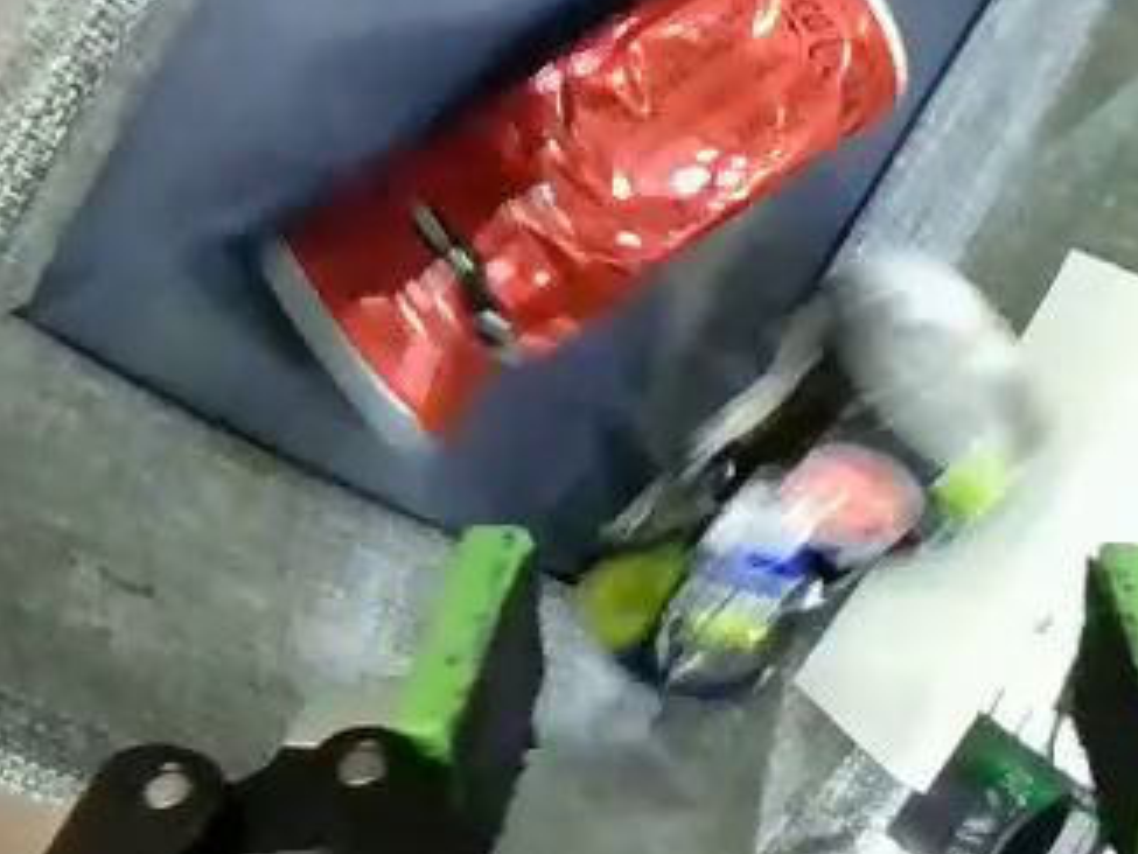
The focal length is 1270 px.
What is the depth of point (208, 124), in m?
0.23
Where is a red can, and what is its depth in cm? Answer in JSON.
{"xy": [509, 229], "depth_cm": 23.5}
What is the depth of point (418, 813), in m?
0.10
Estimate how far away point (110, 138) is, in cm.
22.0
